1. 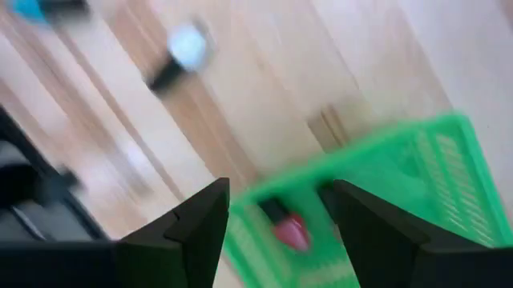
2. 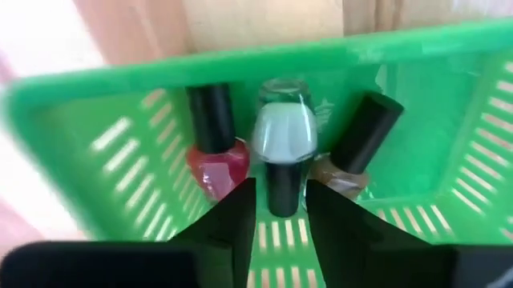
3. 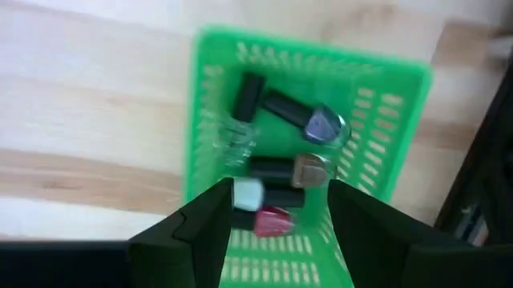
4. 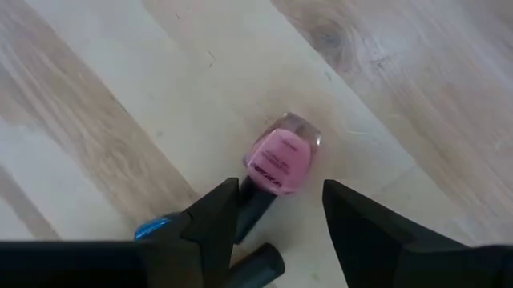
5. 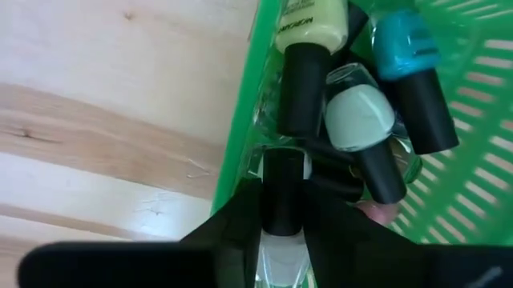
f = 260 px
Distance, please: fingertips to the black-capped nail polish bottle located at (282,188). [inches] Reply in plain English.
roughly 0.7 inches
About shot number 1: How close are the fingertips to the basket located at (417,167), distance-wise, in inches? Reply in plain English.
My estimate: 5.2 inches.
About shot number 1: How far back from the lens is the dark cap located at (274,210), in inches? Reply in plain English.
Approximately 8.2 inches.
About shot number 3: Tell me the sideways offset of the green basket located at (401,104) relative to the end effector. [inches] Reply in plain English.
2.5 inches to the right, approximately.
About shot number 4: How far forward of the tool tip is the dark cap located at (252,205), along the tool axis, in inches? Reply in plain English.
The dark cap located at (252,205): 0.2 inches.
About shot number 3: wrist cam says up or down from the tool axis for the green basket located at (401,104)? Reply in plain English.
Go up to aim at the green basket located at (401,104).
